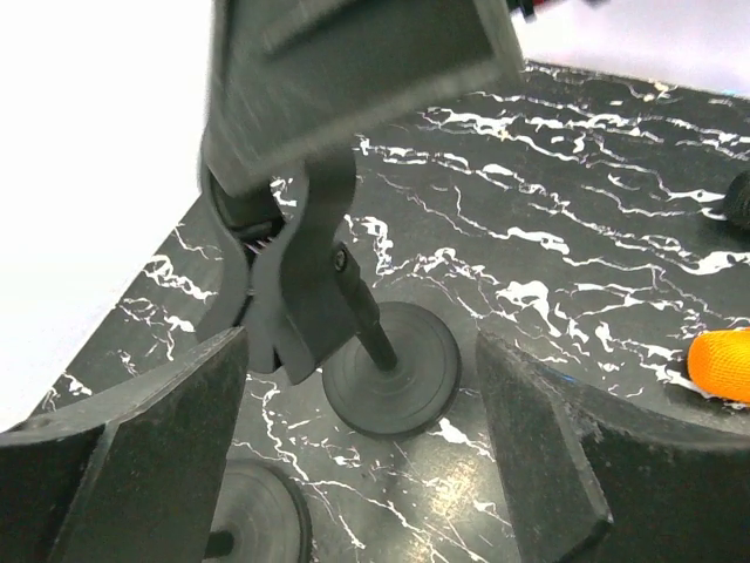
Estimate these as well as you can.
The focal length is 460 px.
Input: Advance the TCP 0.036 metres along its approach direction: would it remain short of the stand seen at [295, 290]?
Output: Nope
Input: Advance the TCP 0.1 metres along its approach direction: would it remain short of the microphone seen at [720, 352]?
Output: Nope
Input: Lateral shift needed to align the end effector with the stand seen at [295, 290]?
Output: 0.023 metres to the left, more or less.
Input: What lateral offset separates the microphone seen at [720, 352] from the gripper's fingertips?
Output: Probably 0.225 metres to the right.
